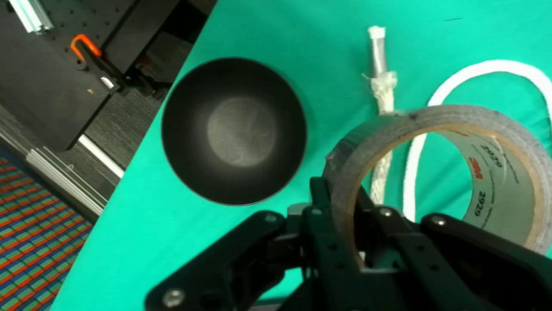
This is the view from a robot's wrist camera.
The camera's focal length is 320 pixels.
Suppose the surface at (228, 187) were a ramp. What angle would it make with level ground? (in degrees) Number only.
71

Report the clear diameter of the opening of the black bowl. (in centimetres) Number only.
15.9

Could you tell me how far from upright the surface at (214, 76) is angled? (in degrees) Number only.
27

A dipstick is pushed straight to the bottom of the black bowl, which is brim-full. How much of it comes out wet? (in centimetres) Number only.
6.1

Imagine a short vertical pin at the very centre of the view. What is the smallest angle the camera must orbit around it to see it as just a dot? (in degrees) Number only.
10

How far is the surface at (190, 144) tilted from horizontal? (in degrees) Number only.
65

